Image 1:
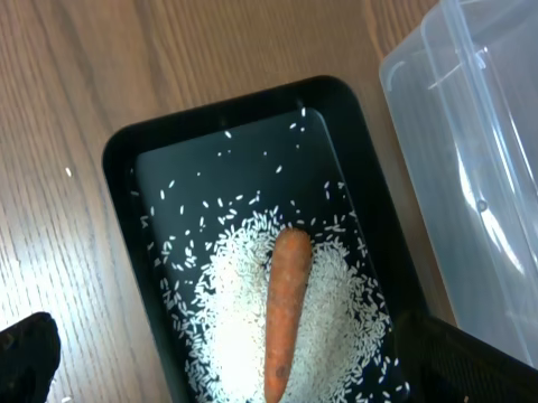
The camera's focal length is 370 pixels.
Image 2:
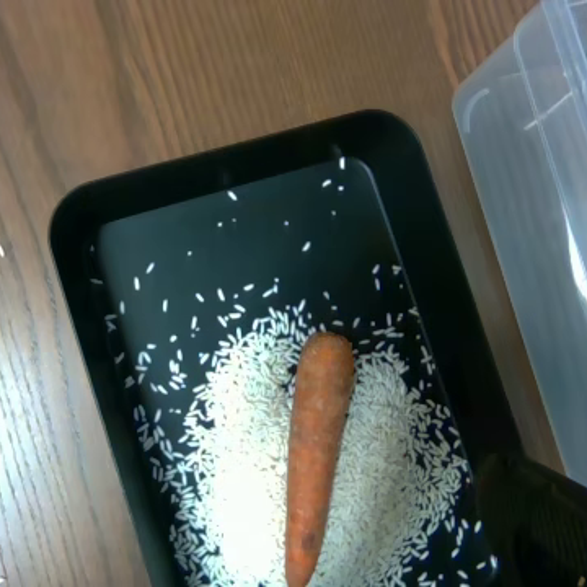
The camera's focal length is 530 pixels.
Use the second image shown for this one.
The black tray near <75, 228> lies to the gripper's left.
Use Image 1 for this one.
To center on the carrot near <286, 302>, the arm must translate right.
